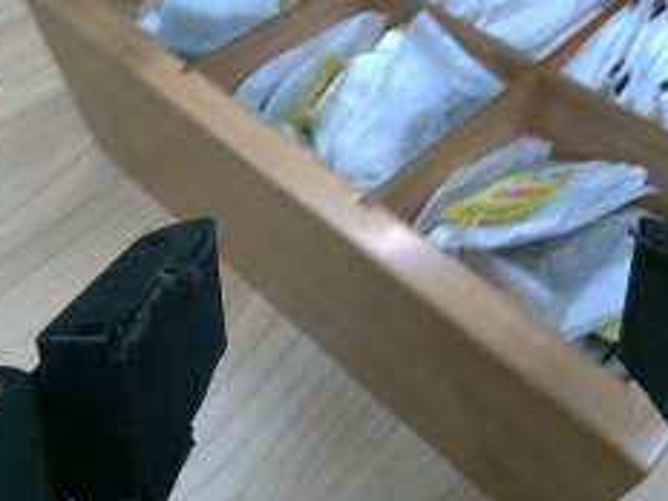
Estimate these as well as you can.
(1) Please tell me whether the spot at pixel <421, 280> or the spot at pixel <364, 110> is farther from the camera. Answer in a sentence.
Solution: In terms of distance to the camera, between the spot at pixel <421, 280> and the spot at pixel <364, 110> the larger belongs to the spot at pixel <364, 110>.
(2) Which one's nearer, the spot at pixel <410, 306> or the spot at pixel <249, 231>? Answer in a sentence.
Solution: Between the spot at pixel <410, 306> and the spot at pixel <249, 231>, the one that comes first in depth is the spot at pixel <410, 306>.
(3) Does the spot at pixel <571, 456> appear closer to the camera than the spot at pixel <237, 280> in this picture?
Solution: yes
